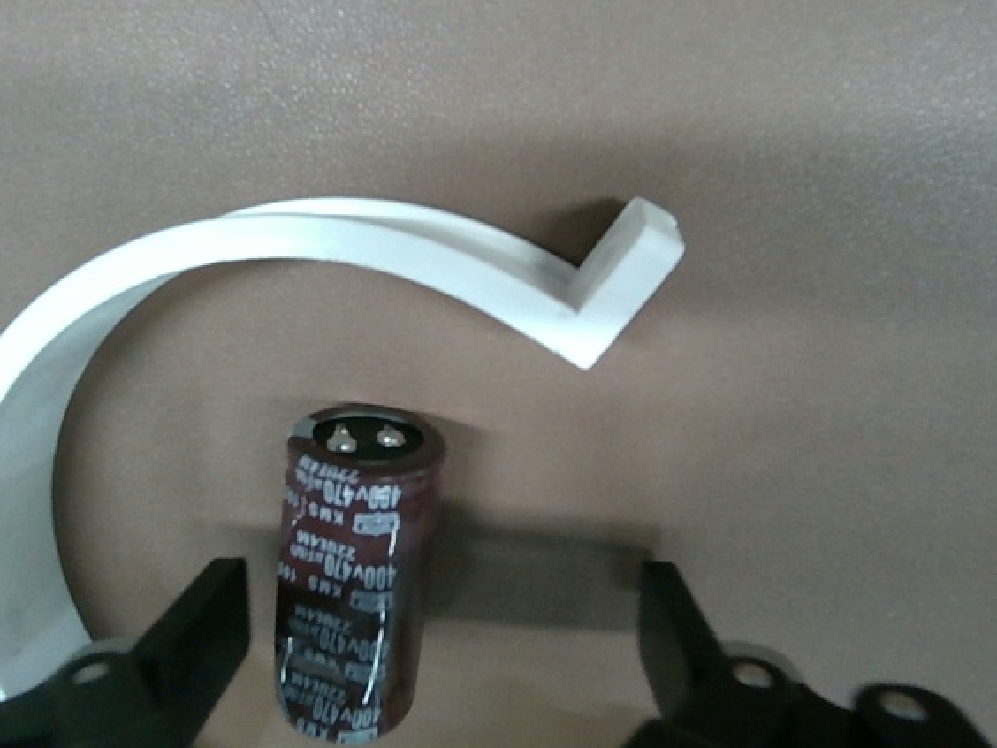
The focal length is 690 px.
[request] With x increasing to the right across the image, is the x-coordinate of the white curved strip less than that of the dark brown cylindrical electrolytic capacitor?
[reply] yes
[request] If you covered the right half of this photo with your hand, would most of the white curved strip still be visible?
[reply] yes
